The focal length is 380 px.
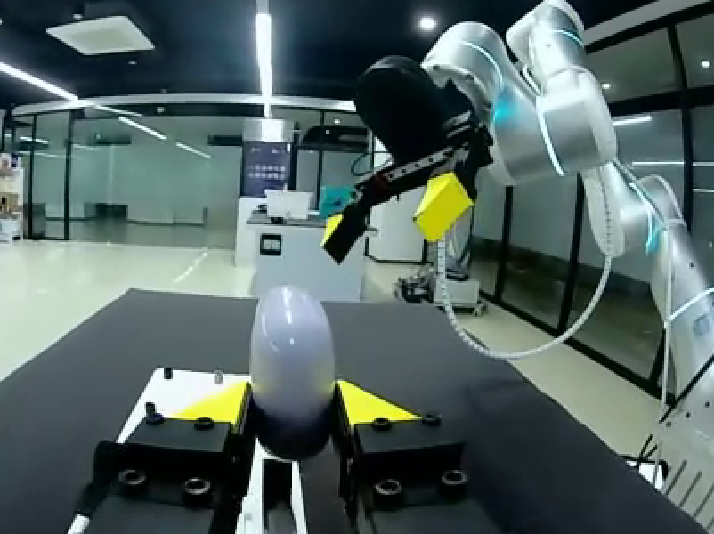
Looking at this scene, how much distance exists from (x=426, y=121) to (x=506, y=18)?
335.1 centimetres

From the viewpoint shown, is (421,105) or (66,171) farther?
(66,171)

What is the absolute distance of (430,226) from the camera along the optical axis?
0.217m

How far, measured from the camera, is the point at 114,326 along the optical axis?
52.4 cm

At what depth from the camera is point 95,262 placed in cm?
350.2

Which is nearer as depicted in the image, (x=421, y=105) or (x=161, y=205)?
(x=421, y=105)

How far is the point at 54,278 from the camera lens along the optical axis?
8.863 feet

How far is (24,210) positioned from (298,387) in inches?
248.58

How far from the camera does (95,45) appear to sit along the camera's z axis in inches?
98.20

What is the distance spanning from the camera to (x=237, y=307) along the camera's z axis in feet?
2.381

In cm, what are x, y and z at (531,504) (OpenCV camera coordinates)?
(15.2, 19.7, 24.2)

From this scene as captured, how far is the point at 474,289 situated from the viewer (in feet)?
10.627

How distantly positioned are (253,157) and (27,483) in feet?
14.910

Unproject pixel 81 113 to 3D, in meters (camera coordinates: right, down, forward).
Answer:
(-3.984, -2.249, 4.053)

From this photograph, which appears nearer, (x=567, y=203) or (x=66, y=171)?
(x=567, y=203)

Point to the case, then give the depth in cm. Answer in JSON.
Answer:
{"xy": [294, 355], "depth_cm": 9.6}

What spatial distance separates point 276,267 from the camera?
2.725 m

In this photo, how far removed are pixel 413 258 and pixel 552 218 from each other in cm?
222.3
